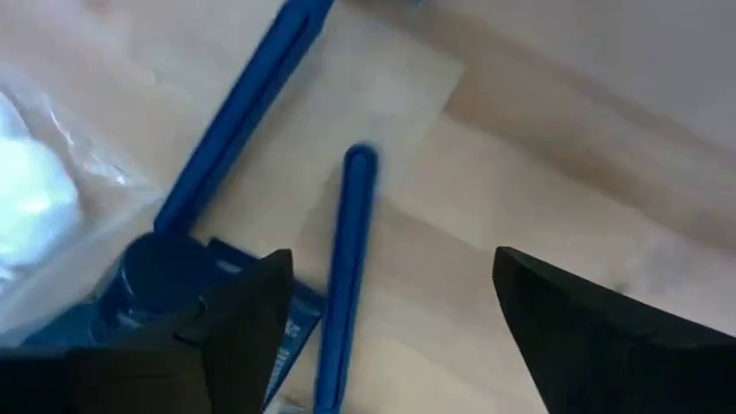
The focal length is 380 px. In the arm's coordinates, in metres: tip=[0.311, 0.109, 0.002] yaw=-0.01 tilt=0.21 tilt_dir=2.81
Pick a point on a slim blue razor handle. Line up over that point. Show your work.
Slim blue razor handle: at (344, 276)
Where the gripper would land: (407, 252)
Error right in the image ≈ -0.017 m
Error up in the image ≈ -0.004 m
Image right, in the arm's axes = (cos(yaw), sin(yaw)) = (cos(-0.01), sin(-0.01)) = (1.000, -0.010)
Image up, in the arm's axes = (-sin(yaw), cos(yaw)) = (0.010, 1.000)
Move = error right × image right + error up × image up = -0.017 × (1.000, -0.010) + (-0.004) × (0.010, 1.000) = (-0.017, -0.004) m
Target = tip + move = (0.311, 0.109) + (-0.017, -0.004) = (0.294, 0.105) m
Distance to move = √((-0.017)² + (-0.004)²) = 0.017 m
Lined up before moving (within 0.02 m)? 0.017 < 0.02, so yes
